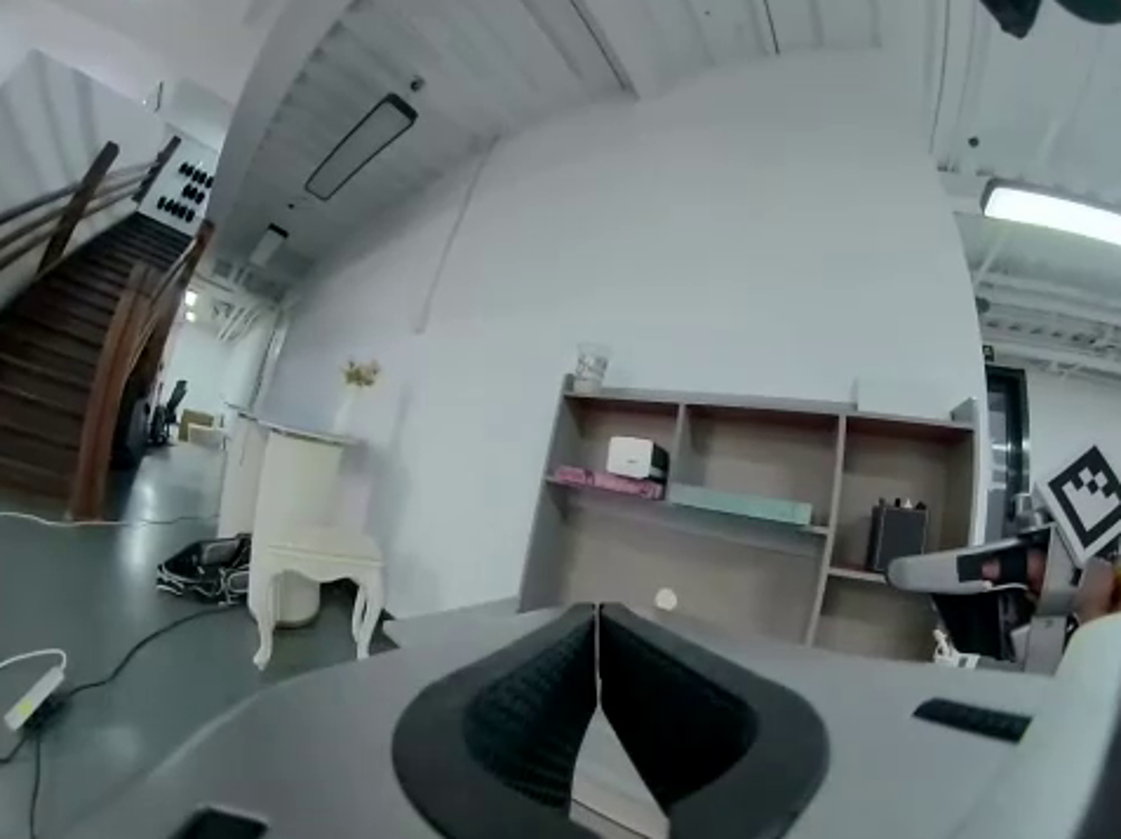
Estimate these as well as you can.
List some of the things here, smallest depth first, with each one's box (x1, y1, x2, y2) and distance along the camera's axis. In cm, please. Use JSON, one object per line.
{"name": "black speaker", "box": [865, 501, 926, 573], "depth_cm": 49.1}
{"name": "light green box", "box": [667, 482, 813, 526], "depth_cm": 54.1}
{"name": "wooden shelf unit", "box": [519, 381, 980, 660], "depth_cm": 63.2}
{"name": "white box", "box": [853, 378, 954, 418], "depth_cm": 63.7}
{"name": "white box", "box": [606, 437, 670, 479], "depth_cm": 66.9}
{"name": "pink box", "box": [552, 465, 663, 501], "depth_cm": 68.2}
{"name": "white side table", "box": [249, 526, 385, 670], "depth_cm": 85.0}
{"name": "white side table", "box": [249, 418, 360, 627], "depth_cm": 106.8}
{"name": "yellow flower", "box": [343, 360, 381, 388], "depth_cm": 128.6}

